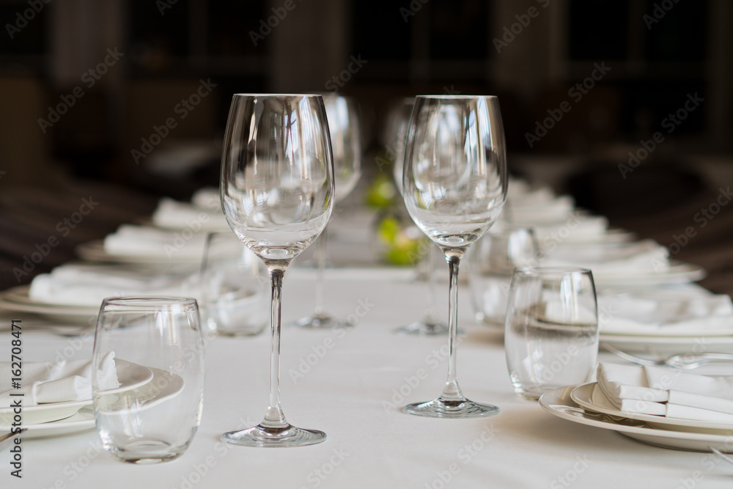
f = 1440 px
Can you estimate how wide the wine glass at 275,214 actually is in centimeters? about 7 cm
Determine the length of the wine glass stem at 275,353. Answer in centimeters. about 11 cm
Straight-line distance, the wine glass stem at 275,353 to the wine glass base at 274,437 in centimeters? about 6 cm
